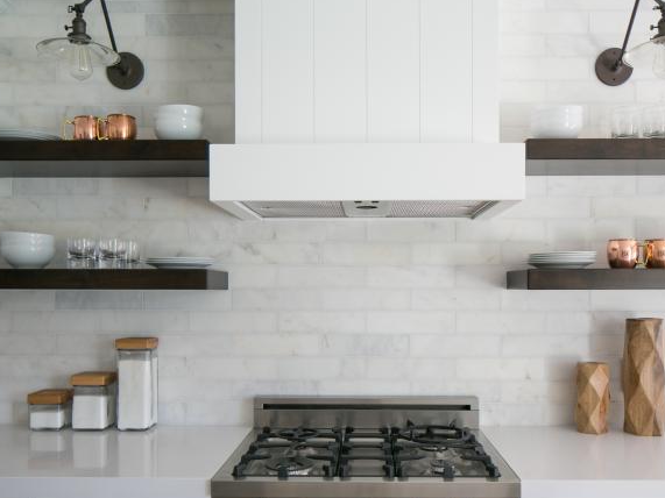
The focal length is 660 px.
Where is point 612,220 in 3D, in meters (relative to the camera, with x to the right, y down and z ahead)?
(1.07, -0.11, 2.45)

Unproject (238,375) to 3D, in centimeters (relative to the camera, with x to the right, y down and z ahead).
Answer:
(-36, 49, 255)

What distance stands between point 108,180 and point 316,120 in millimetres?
987

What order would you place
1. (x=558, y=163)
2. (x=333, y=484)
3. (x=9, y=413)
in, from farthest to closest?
(x=9, y=413), (x=558, y=163), (x=333, y=484)

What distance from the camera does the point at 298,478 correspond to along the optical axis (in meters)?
1.89

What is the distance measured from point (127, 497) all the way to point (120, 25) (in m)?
1.75

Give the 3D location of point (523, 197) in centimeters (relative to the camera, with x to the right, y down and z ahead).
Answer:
(58, -16, 196)

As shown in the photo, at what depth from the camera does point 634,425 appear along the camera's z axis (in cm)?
228

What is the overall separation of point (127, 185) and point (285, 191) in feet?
2.92

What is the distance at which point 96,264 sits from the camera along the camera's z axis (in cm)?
240

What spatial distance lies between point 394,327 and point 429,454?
1.74 ft

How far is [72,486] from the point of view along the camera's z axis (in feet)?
6.17

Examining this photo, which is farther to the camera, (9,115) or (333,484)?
(9,115)

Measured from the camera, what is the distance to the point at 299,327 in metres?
2.53

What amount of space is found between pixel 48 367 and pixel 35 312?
218mm

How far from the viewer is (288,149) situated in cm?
199

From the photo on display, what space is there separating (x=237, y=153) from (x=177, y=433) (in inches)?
42.6

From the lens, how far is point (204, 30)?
2584 millimetres

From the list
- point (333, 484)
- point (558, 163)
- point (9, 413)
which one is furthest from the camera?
point (9, 413)

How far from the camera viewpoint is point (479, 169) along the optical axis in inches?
76.8

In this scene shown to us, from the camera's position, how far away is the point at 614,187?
245cm

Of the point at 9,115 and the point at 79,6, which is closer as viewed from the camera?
the point at 79,6
